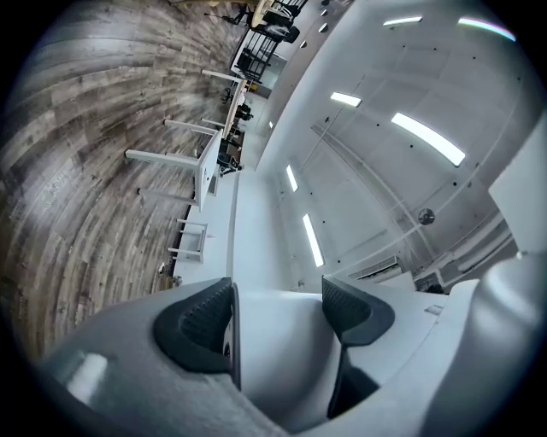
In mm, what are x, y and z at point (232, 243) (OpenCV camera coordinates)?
(-1113, 721, 3221)

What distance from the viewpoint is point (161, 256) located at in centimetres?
172.8

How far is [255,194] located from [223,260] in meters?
2.628

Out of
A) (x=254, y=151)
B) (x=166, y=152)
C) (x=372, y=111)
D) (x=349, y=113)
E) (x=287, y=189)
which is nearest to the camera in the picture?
(x=166, y=152)

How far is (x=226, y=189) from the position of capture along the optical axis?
4.288 metres

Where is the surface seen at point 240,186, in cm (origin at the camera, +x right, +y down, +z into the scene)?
(-124.6, -108.3, 454.3)

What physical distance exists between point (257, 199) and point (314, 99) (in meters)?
3.832

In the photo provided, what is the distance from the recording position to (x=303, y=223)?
11.827 ft

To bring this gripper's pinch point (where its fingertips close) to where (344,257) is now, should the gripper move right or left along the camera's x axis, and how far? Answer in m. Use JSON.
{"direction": "right", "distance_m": 1.358}

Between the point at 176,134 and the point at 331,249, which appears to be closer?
the point at 176,134

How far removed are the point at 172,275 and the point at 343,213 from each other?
386.6 cm

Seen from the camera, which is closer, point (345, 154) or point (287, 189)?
point (345, 154)

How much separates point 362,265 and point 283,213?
2826 mm

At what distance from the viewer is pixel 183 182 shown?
7.793 ft

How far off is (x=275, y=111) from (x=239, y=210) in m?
5.818

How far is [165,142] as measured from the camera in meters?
1.220

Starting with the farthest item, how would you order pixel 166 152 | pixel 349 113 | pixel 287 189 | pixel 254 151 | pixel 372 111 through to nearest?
pixel 254 151, pixel 287 189, pixel 349 113, pixel 372 111, pixel 166 152

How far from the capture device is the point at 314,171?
370.9 centimetres

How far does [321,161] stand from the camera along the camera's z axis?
345.8 centimetres

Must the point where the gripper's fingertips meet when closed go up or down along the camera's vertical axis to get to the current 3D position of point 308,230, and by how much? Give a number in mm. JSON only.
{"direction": "down", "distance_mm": 249}

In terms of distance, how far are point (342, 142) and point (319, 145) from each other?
0.911 m

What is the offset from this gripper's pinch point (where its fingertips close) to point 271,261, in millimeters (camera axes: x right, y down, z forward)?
(-100, 1163, 3207)

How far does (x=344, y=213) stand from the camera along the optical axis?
100.01 inches

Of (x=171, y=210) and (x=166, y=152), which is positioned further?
(x=171, y=210)

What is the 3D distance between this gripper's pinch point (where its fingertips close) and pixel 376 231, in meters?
2.451

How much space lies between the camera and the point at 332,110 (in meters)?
3.184

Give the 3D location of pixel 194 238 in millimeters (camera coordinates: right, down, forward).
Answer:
(-1971, 553, 2841)
